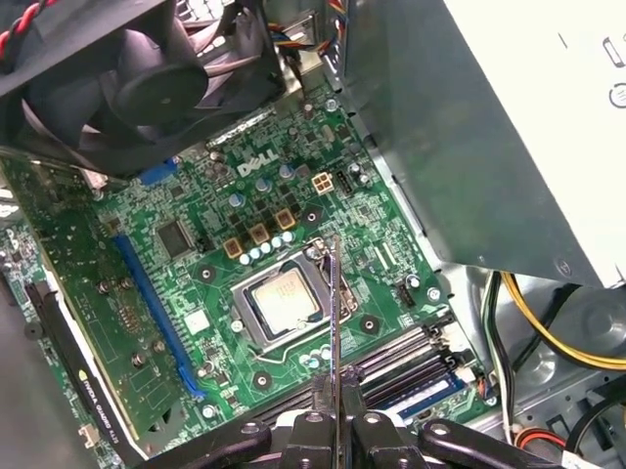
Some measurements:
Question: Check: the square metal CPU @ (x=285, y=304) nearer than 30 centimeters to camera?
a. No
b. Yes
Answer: b

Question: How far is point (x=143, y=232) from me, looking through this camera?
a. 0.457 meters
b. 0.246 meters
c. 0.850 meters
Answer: b

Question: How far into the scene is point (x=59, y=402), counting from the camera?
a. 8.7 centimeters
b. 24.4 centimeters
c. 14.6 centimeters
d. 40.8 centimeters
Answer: b

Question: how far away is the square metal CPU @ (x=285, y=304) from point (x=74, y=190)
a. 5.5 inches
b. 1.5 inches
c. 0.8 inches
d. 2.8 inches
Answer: a

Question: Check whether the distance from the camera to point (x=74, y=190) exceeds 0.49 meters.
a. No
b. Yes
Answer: a

